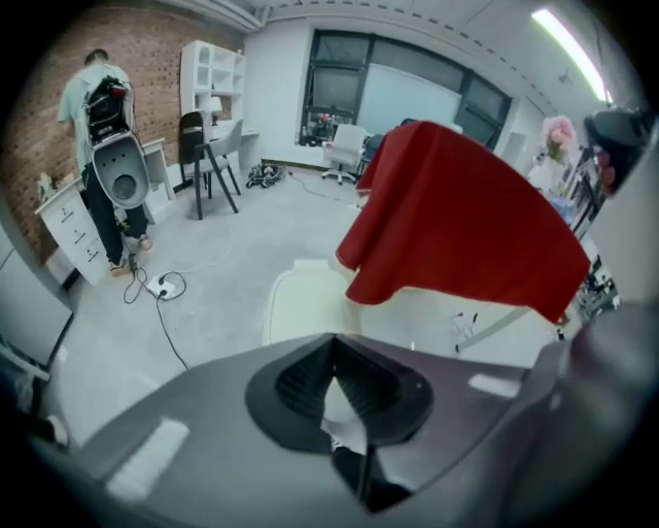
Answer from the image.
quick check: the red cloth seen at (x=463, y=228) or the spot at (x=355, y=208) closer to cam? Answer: red cloth seen at (x=463, y=228)
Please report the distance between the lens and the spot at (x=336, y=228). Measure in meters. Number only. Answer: 1.322
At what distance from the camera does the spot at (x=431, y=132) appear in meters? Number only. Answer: 0.155
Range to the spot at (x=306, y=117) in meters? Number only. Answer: 2.224
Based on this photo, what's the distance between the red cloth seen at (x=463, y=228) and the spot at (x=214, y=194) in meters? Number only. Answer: 2.136
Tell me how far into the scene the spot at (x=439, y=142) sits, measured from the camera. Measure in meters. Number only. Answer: 0.157
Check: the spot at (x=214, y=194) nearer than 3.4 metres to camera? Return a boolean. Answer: true
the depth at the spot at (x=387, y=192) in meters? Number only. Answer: 0.247
